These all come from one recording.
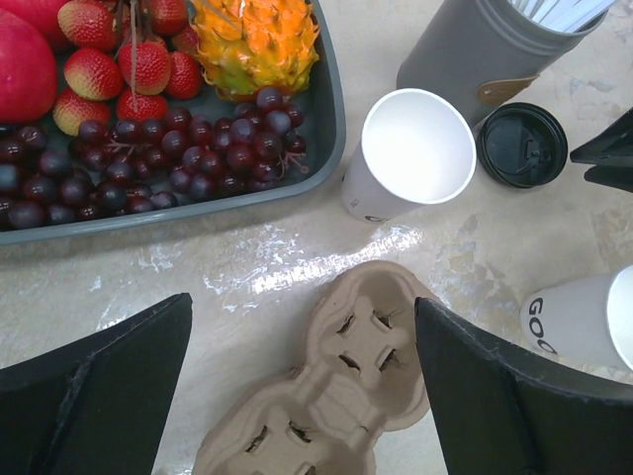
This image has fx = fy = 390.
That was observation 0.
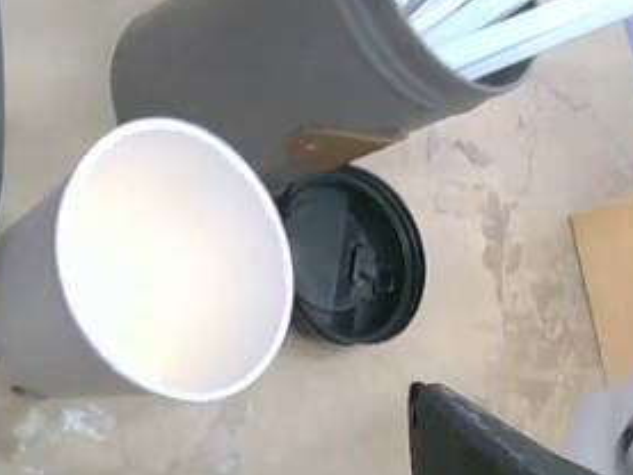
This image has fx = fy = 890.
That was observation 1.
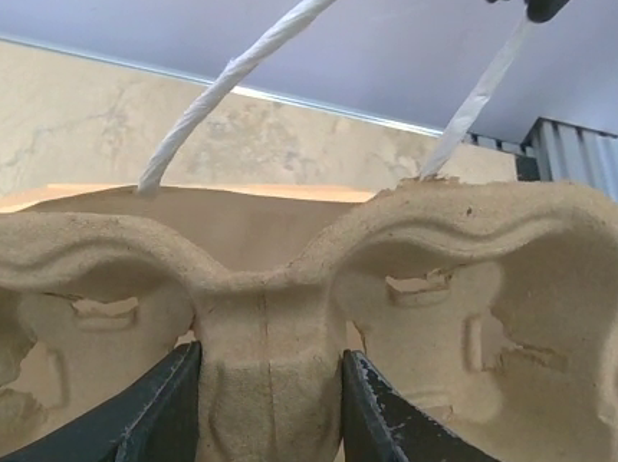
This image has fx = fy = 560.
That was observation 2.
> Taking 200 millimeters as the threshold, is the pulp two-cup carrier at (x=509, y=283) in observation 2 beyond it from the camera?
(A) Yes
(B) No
B
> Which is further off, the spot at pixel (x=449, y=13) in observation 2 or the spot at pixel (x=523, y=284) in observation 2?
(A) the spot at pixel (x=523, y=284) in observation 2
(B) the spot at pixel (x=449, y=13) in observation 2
B
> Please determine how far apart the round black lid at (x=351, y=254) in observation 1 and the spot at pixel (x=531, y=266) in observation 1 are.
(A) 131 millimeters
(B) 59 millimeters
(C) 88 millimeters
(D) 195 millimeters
D
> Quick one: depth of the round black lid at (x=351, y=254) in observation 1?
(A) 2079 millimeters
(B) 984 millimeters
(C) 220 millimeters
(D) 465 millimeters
D
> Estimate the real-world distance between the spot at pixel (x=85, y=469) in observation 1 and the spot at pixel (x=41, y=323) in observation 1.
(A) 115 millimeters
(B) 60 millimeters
A
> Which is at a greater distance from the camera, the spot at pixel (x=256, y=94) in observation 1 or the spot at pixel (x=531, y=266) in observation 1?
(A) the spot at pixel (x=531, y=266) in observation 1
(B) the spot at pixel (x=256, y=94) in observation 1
A
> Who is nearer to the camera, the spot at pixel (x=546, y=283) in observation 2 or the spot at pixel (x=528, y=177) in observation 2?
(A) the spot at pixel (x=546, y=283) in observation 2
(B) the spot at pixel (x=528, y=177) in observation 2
A
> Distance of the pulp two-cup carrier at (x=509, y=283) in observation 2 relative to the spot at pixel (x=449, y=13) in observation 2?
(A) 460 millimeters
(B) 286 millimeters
A
